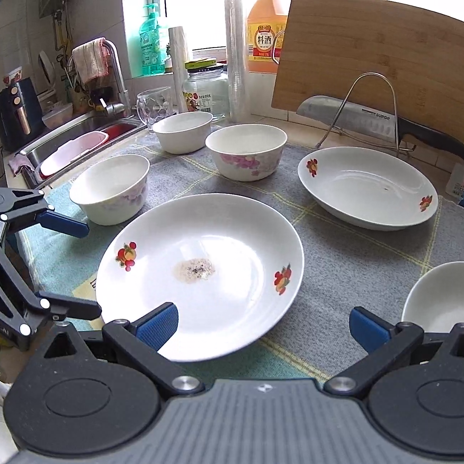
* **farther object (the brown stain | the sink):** the sink
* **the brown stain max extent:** 0.036 m
